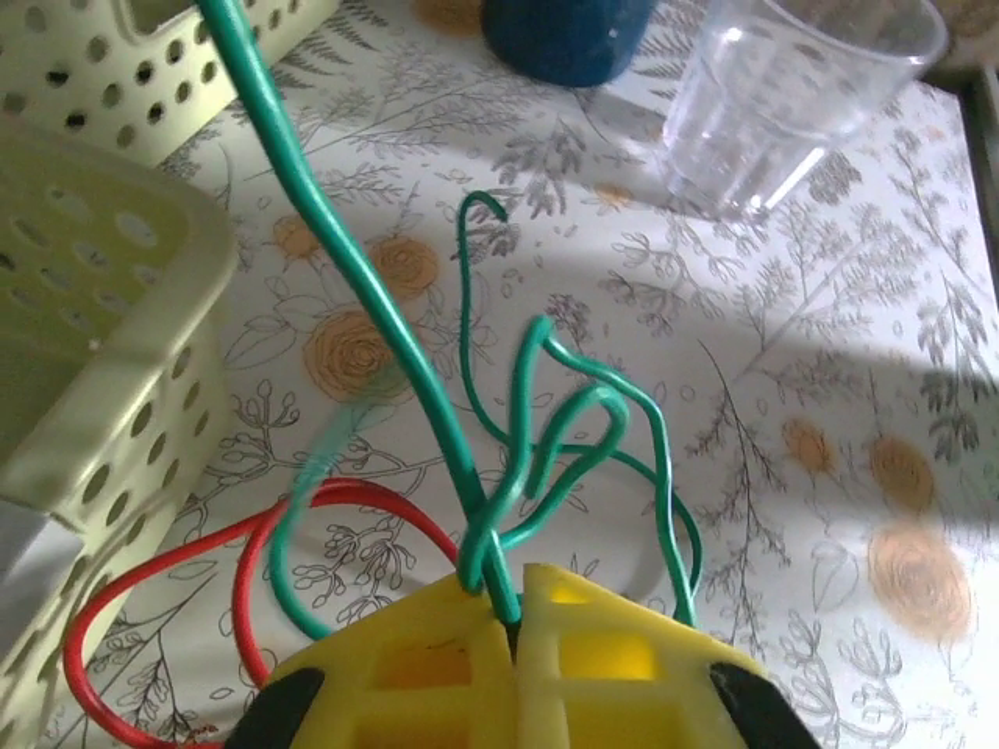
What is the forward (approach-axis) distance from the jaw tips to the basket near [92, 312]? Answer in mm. roughly 79 mm
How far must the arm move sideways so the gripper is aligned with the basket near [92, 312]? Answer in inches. left: 4.3 in
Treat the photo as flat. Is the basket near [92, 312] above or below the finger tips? above
